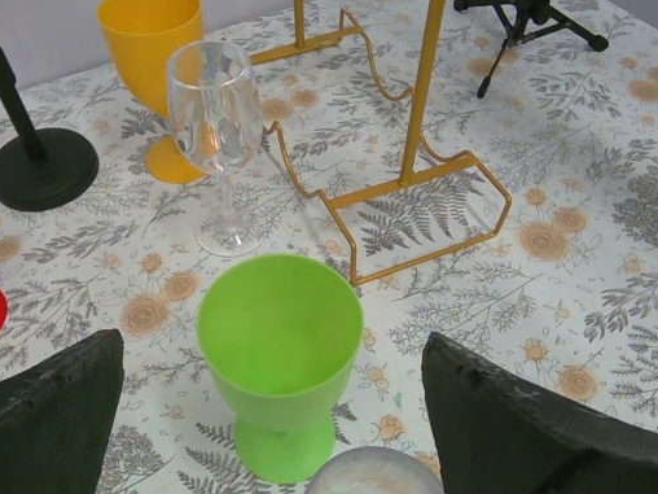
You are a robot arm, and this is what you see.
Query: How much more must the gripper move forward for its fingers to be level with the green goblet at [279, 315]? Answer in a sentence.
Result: The green goblet at [279, 315] lies ahead of the gripper tips, along the gripper axis, by 4.5 inches.
